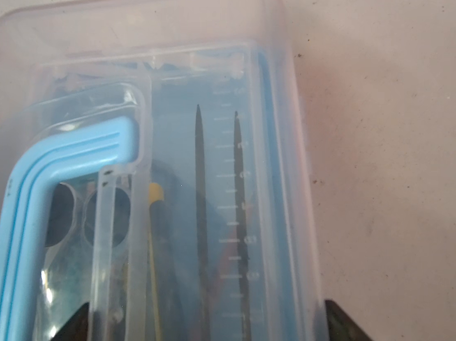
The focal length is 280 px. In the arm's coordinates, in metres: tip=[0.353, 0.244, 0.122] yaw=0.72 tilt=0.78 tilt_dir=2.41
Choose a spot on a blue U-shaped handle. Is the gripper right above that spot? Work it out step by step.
Blue U-shaped handle: pixel (65, 156)
Spot straight below the gripper: (220, 282)
Gap right in the image ~ -0.052 m
Gap up in the image ~ 0.053 m
Image right, in the arm's axes = (cos(yaw), sin(yaw)) = (cos(0.72), sin(0.72)) = (0.752, 0.659)
Image up, in the arm's axes = (-sin(yaw), cos(yaw)) = (-0.659, 0.752)
Move = gap right * image right + gap up * image up = -0.052 * (0.752, 0.659) + 0.053 * (-0.659, 0.752) = (-0.074, 0.006) m
New position = tip + move = (0.353, 0.244) + (-0.074, 0.006) = (0.279, 0.250) m
Distance to move = sqrt((-0.074)**2 + 0.006**2) = 0.074 m
Lined up (within 0.02 m)? 0.074 >= 0.02, so no
